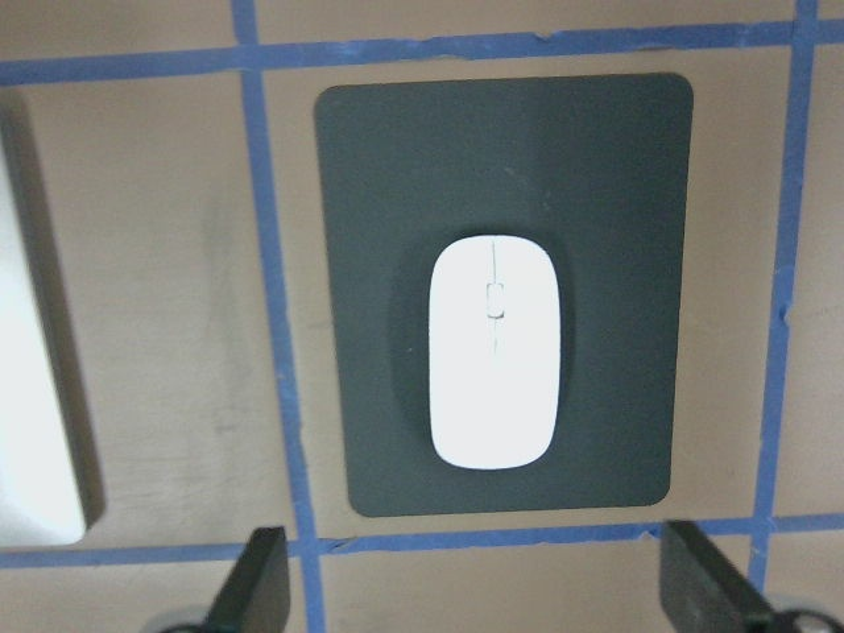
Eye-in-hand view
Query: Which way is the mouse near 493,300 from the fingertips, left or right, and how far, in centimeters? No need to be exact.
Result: right by 2 cm
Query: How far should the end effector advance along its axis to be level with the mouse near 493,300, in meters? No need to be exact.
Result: 0.11 m
